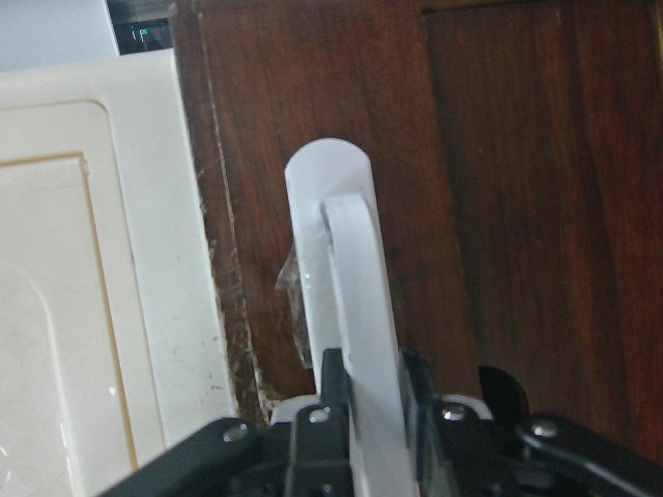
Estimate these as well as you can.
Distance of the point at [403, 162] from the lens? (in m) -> 0.182 m
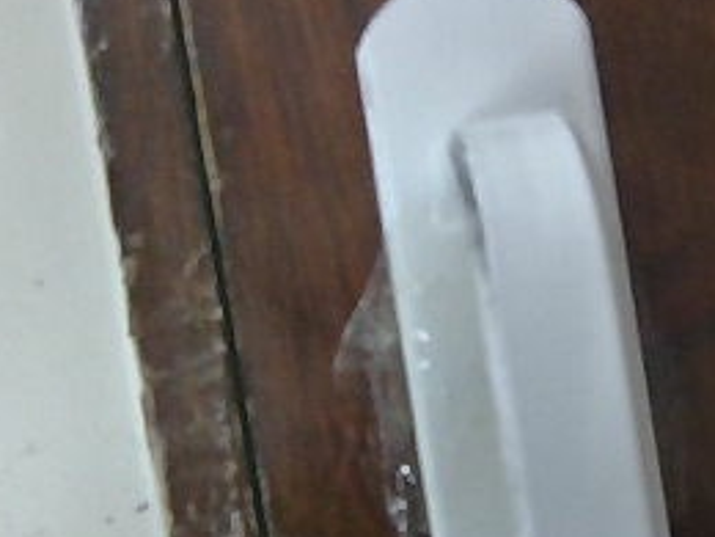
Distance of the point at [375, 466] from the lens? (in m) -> 0.168 m
